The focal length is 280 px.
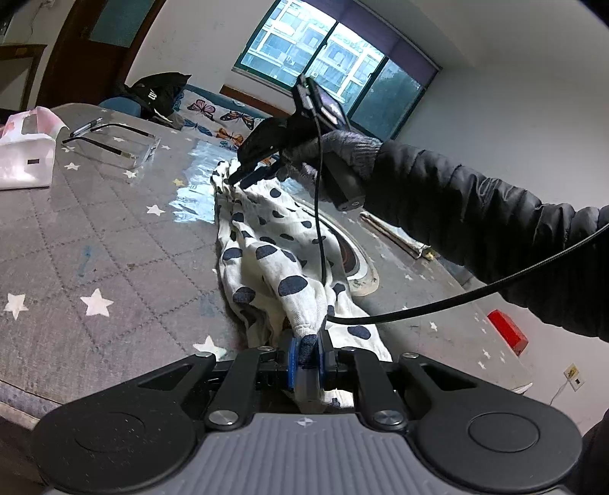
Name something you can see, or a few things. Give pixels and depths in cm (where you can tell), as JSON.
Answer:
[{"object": "grey star table cover", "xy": [114, 244], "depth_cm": 21.6}, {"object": "black cable", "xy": [438, 305]}]

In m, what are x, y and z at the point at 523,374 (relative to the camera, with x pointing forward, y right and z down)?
(0.500, 0.524, 0.258)

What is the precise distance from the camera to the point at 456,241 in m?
0.260

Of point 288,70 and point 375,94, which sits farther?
point 375,94

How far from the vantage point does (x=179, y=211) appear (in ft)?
1.047

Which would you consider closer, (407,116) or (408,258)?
(408,258)

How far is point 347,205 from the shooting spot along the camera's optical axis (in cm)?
30.9

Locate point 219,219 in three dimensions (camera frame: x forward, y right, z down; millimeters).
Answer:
(350, -111, -63)

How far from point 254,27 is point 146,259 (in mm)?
2289

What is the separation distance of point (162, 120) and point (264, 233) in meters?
1.441

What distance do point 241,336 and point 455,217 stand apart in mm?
228

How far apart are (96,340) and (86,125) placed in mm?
471

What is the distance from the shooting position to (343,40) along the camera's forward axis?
2.272m

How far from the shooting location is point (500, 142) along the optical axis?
1.850 m

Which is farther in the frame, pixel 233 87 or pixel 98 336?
pixel 233 87

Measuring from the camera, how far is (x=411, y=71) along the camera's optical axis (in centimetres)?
255.3

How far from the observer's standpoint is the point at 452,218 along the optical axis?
9.96 inches

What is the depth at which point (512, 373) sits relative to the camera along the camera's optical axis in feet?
1.531
